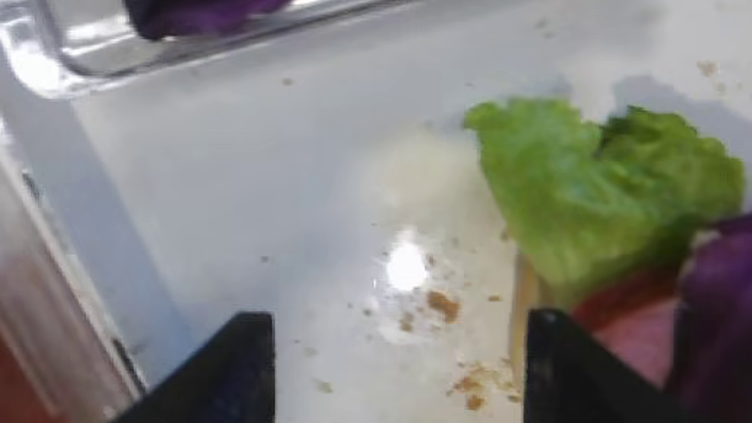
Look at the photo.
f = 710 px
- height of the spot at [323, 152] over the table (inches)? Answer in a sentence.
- Its height is 0.0 in.
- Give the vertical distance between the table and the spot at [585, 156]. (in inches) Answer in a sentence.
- Its height is 1.2 in.
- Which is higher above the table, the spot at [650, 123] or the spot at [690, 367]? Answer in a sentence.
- The spot at [690, 367] is higher.
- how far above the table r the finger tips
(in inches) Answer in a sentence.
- The drop is 3.7 in.
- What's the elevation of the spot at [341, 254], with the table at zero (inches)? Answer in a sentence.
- It's 0.0 in up.
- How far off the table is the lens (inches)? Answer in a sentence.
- The camera is at 8.0 in.
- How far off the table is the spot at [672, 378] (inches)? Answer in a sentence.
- It's 1.9 in up.
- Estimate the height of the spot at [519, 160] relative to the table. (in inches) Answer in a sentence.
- Its height is 1.2 in.
